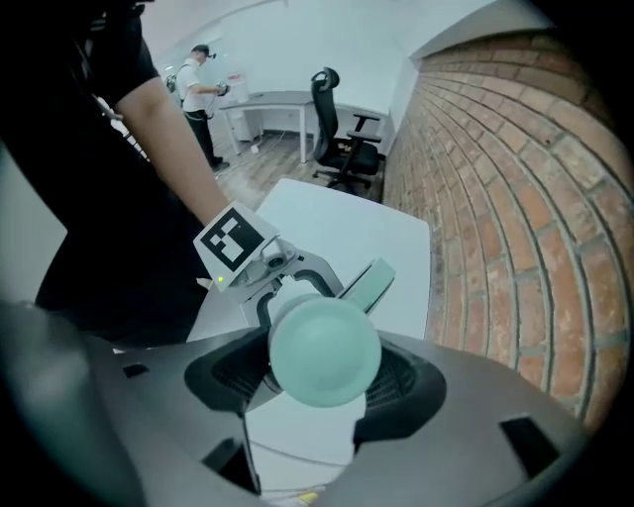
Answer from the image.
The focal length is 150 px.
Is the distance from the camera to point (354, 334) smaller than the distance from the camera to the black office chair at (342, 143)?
Yes.
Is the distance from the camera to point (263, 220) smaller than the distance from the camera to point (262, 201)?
Yes.
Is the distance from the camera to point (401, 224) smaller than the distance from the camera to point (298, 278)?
No.
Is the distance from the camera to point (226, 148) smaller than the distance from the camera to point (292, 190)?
No.
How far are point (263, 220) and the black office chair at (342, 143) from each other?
Approximately 60.9 inches.
